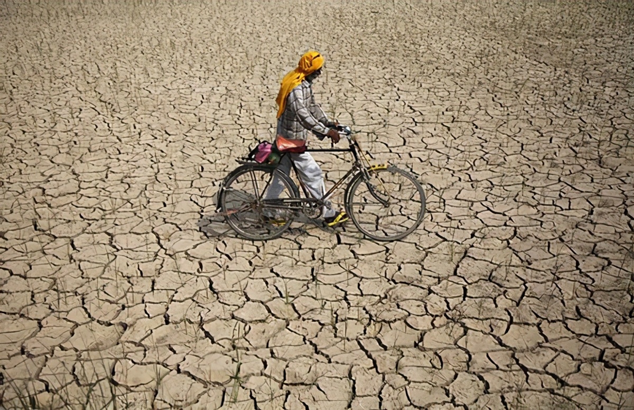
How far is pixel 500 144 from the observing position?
6.56 meters

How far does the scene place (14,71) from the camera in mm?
9141

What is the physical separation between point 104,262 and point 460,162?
371 centimetres

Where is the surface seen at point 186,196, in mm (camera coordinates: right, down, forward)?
(-1278, -80, 5633)

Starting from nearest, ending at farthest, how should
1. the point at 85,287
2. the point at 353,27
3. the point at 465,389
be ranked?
the point at 465,389, the point at 85,287, the point at 353,27

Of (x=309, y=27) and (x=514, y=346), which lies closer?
(x=514, y=346)

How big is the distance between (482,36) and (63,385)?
938 cm

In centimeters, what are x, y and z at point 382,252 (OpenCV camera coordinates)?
(54, 39, 474)

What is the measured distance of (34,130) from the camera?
7.09m

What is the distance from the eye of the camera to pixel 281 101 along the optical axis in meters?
4.42

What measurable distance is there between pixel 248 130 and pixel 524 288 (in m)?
3.98

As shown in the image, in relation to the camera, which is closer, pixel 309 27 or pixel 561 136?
pixel 561 136

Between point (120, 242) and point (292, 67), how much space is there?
519 centimetres

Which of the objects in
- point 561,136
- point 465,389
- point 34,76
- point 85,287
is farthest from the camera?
point 34,76

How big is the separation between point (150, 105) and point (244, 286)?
4.29m

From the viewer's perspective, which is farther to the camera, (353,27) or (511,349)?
(353,27)

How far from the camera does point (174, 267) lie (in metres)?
4.61

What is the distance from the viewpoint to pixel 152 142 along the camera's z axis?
22.2ft

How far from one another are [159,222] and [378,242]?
1987mm

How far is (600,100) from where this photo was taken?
759 cm

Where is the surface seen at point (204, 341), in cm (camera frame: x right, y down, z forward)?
(-76, 92, 387)

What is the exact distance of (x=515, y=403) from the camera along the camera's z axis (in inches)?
132

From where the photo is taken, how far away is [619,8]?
1194cm
